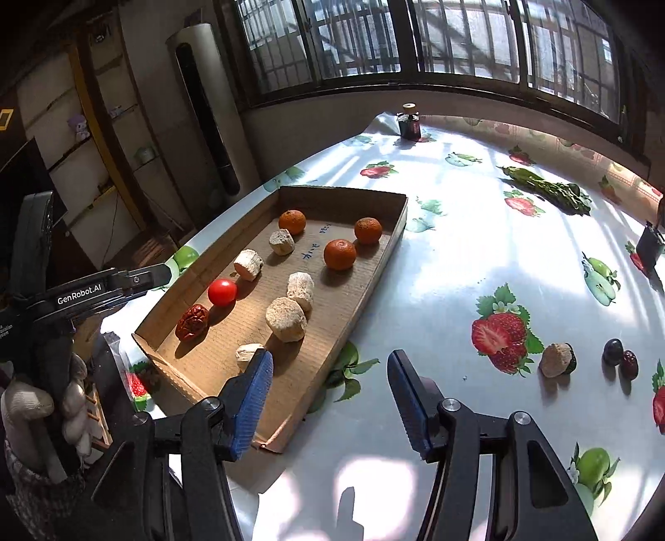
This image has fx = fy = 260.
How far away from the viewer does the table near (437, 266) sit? approximately 247 mm
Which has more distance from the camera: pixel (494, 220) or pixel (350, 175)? pixel (350, 175)
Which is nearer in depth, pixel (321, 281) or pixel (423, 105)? pixel (321, 281)
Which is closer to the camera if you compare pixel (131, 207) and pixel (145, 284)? pixel (145, 284)
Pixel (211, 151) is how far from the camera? approximately 1541 mm
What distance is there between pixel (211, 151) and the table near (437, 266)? approximately 1888 mm
